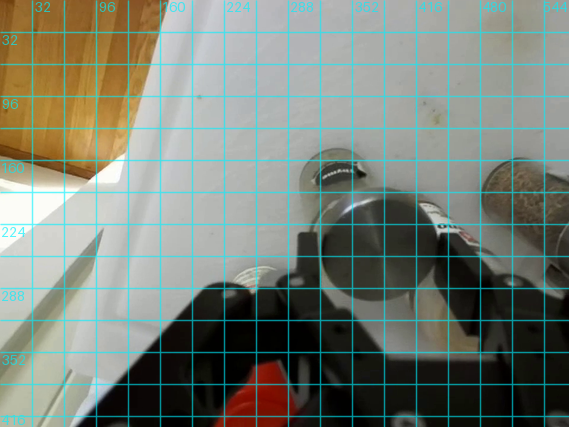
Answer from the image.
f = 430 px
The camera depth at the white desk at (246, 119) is 245 mm.
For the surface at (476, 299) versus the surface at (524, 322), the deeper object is the surface at (476, 299).
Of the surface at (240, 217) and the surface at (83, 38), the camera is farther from the surface at (83, 38).
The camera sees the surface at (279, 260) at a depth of 277 mm.
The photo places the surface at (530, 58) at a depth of 242 mm.
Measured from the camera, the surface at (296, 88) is 240 mm away.
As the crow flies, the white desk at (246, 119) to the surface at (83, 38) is 1053 mm.
